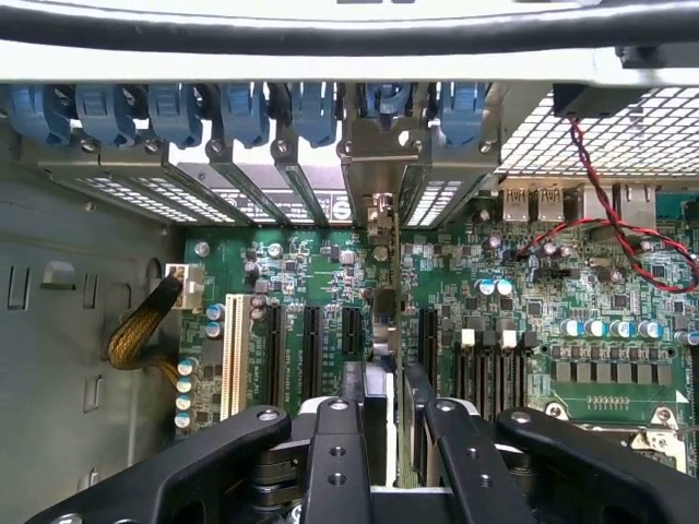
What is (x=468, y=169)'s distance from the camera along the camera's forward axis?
0.130 metres

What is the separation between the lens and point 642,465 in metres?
0.083

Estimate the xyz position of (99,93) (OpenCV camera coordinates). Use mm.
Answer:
(-68, -48, 117)

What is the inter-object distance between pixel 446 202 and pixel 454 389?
0.351 ft

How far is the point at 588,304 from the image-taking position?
0.229 m

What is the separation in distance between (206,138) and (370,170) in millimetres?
51

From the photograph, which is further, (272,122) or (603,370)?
(603,370)

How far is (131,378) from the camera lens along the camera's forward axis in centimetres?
20.4

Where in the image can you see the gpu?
[381, 329]

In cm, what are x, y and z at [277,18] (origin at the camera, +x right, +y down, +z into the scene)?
(-1.4, -5.0, 8.6)

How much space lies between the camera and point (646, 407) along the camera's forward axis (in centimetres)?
22.2

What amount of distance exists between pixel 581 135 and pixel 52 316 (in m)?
0.183

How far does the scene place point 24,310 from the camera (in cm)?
14.0

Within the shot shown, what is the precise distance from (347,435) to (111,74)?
0.305ft

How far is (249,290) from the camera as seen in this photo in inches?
9.35

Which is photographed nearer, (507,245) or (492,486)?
(492,486)

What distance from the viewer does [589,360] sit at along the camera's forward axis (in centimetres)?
22.6

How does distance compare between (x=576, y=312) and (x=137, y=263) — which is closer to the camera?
(x=137, y=263)
